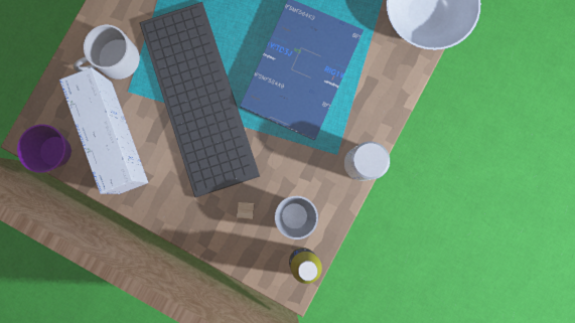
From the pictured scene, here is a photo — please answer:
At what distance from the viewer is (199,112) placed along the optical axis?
1.271 meters

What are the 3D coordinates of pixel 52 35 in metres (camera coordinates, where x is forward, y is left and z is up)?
(1.960, 0.702, 0.376)

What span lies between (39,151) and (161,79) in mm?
272

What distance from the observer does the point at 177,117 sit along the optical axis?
4.163 feet

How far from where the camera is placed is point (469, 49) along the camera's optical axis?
1.991 meters

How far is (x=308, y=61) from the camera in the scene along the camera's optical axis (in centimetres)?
126.7

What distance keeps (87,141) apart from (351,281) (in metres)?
1.040

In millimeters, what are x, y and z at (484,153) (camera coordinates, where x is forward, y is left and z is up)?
(1976, -567, 25)

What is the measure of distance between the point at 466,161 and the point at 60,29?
4.122 ft

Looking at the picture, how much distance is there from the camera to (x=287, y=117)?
1260 mm

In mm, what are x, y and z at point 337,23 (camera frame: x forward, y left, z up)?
(1272, -95, 262)

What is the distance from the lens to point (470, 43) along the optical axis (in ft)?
6.537

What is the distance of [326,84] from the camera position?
1.265 metres

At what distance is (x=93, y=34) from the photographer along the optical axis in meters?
1.197

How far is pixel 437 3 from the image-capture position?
1309mm

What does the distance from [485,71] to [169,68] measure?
1079 mm
